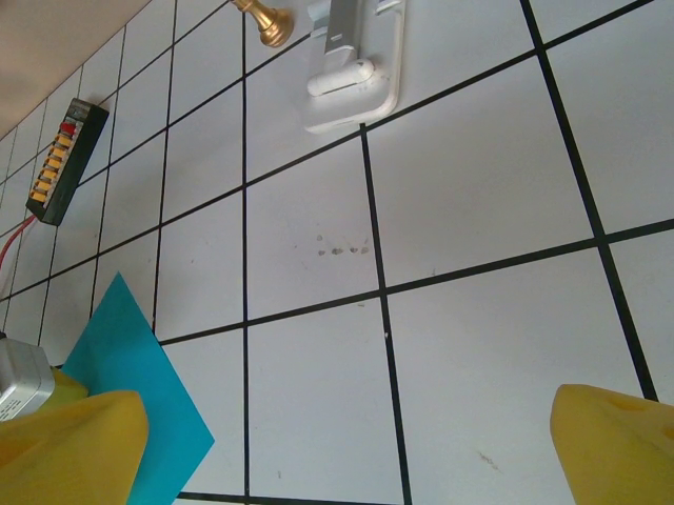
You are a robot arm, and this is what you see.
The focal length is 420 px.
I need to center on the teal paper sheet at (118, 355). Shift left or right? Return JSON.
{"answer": "left"}

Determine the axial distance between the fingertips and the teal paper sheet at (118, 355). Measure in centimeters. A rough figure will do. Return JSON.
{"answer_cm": 20}

